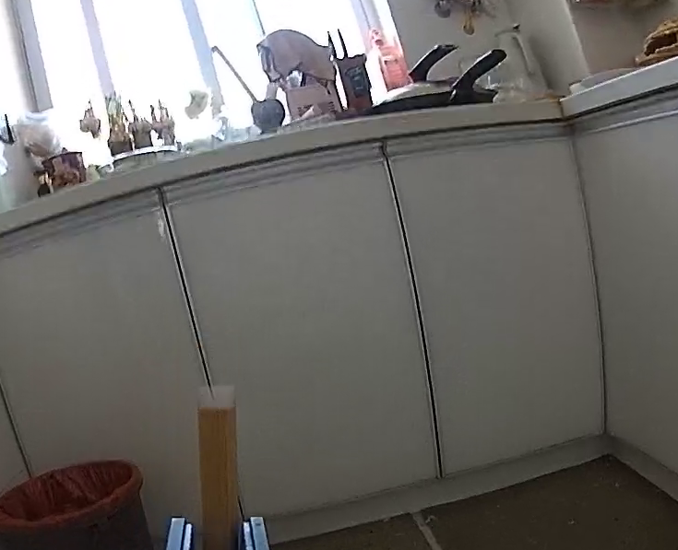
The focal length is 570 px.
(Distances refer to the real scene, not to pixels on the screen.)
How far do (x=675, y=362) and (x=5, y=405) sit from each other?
1249mm

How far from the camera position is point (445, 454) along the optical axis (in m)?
1.086

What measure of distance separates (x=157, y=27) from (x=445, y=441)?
1427 mm

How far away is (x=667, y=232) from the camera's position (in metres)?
0.859

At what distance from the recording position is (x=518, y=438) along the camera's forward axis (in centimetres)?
111.3

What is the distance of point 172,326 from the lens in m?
0.977

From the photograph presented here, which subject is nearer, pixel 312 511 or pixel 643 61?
pixel 312 511

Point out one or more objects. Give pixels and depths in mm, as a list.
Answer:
- wooden chopstick [219, 471]: 110 mm

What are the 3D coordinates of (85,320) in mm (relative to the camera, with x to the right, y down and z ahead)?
(-452, 72, 950)

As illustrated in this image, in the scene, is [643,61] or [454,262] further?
[643,61]

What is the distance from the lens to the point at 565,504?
3.367 ft

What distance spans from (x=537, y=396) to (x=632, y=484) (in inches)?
11.45

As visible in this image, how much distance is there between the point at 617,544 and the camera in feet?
2.824

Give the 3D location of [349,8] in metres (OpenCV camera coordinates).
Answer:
(0.070, -0.849, 1.674)

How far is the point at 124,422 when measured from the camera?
972mm

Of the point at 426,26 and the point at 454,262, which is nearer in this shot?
the point at 454,262

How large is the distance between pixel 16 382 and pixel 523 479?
1067mm

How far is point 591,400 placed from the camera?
1133mm
